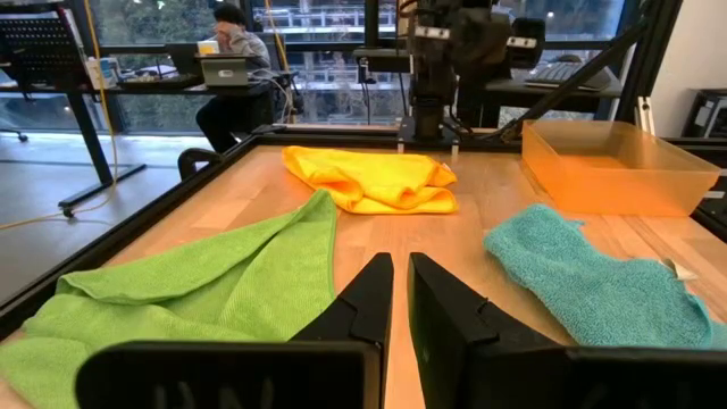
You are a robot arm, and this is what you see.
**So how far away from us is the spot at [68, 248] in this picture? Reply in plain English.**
206 centimetres, roughly.

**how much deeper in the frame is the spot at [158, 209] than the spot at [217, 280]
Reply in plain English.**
About 13 centimetres further away.

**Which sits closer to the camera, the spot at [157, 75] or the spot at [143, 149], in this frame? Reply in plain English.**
It's the spot at [157, 75].

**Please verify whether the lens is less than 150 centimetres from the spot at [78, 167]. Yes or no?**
no

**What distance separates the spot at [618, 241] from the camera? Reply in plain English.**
44 centimetres or so.

